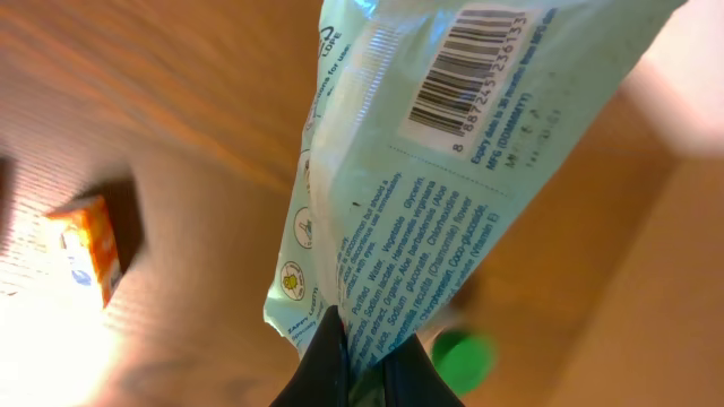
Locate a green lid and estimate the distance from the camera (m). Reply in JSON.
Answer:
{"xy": [463, 356], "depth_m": 0.375}

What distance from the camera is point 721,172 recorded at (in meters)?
0.552

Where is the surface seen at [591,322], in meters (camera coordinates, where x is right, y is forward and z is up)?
(0.377, 0.590, -0.196)

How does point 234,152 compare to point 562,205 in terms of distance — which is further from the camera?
point 562,205

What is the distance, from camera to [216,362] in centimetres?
35.9

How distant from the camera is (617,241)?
0.570 meters

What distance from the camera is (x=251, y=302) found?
360 millimetres

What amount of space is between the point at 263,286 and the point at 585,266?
0.479 m

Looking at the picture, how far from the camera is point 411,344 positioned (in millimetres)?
71

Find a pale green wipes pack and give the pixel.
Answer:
(453,170)

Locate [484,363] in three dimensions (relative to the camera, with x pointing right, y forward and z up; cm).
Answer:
(13.4, 38.9, -17.2)

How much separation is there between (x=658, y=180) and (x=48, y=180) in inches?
30.62

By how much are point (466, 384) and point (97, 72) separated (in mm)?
439

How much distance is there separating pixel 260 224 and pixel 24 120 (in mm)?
190

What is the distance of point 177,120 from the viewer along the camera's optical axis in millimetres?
302

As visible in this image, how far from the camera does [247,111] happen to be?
0.322 m

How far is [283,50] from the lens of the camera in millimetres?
323

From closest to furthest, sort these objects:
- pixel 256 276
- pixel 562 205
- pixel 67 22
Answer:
pixel 67 22, pixel 256 276, pixel 562 205
